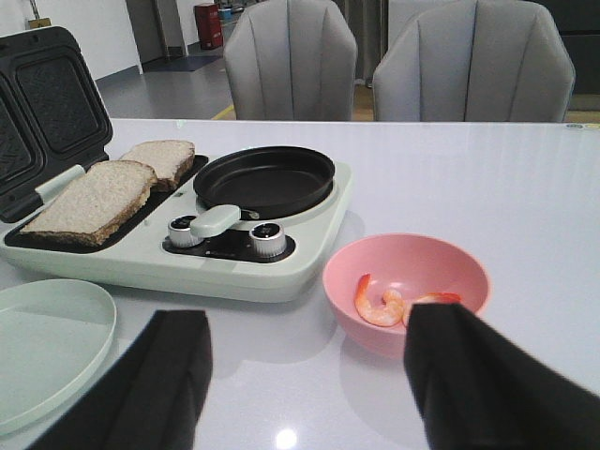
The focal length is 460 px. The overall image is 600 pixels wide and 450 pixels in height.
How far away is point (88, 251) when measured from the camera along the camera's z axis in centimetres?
45.2

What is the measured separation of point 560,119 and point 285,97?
1.01 m

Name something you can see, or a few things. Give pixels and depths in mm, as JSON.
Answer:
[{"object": "pink bowl", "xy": [412, 241], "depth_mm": 426}]

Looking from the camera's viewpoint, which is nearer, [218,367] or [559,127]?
[218,367]

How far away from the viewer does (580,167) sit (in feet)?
2.15

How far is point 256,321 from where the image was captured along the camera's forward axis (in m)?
0.43

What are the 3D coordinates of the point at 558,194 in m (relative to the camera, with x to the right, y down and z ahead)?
(0.333, -0.025, 0.595)

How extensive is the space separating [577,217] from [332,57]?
1278 millimetres

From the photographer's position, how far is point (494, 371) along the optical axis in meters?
0.08

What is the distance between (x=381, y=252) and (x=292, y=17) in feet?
4.95

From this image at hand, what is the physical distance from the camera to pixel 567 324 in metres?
0.40

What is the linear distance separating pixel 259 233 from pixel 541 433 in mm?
357

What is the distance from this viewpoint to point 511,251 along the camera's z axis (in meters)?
0.49

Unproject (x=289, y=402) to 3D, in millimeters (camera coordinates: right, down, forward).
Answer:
(-6, 143, 352)

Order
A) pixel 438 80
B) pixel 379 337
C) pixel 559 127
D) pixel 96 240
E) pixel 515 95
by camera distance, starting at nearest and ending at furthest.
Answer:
pixel 379 337
pixel 96 240
pixel 559 127
pixel 515 95
pixel 438 80

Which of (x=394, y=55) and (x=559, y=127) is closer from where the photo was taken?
(x=559, y=127)

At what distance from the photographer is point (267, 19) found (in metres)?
1.72

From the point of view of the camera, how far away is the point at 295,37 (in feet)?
5.69
